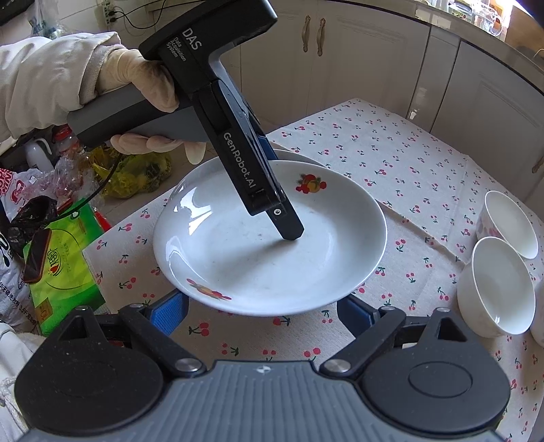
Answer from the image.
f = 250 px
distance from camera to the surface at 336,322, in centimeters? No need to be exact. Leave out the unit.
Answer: 19
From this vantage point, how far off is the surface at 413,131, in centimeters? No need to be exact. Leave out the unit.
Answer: 40
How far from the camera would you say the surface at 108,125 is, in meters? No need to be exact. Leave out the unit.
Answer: 0.16
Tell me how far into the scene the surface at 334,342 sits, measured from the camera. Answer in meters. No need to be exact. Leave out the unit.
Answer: 0.18
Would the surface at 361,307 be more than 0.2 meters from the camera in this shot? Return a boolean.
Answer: False
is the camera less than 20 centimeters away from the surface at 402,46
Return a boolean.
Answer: False
